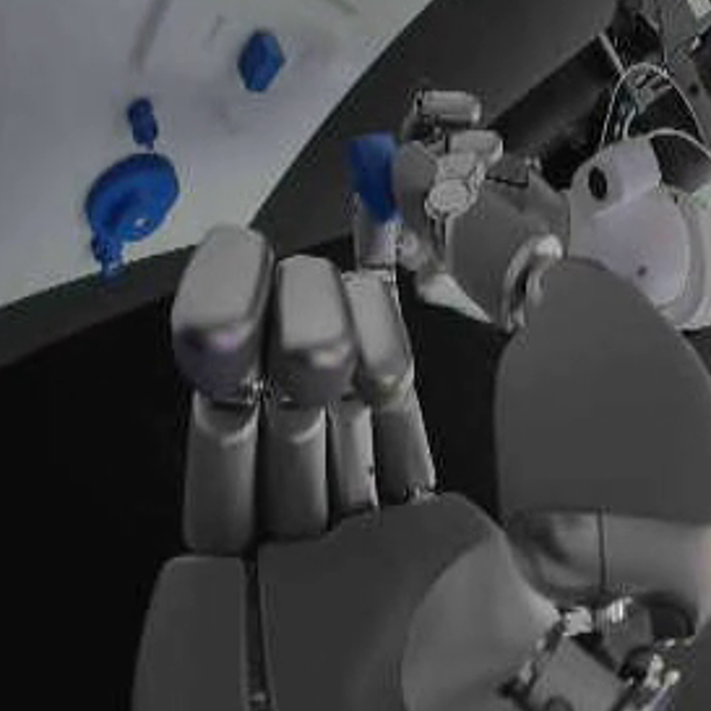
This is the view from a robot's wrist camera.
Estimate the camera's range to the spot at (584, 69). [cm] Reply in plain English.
The camera is 91.3 cm from the spot at (584, 69).
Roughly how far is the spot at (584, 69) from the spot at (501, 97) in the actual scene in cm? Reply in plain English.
It's about 89.0 cm.
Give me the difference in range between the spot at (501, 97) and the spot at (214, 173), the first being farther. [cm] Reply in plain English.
Roughly 22.7 cm.
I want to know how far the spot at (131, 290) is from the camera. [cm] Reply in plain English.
It's 31.9 cm away.
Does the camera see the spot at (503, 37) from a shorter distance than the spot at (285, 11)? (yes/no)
no
